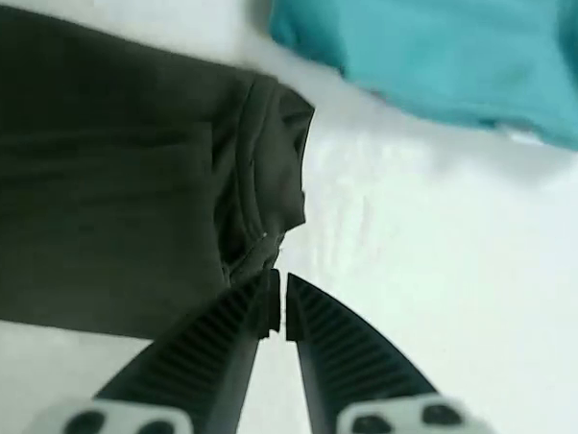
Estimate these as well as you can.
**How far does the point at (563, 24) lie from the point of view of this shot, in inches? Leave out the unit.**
7.0

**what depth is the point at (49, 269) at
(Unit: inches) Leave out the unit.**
7.5

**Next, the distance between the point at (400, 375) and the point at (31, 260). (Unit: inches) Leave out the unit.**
6.7

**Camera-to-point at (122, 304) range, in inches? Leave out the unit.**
7.7

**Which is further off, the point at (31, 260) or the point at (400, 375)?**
point at (31, 260)

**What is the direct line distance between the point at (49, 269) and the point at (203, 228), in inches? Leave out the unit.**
2.7

